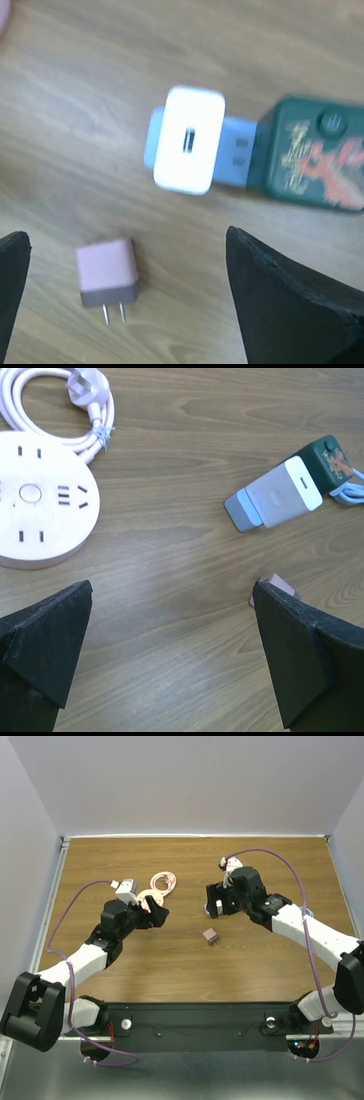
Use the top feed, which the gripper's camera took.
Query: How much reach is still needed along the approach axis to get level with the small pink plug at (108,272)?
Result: Approximately 0.044 metres.
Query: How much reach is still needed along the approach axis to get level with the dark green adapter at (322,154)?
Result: Approximately 0.053 metres.
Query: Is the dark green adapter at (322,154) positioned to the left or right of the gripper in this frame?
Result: Should be right.
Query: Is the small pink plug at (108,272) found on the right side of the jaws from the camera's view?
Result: No
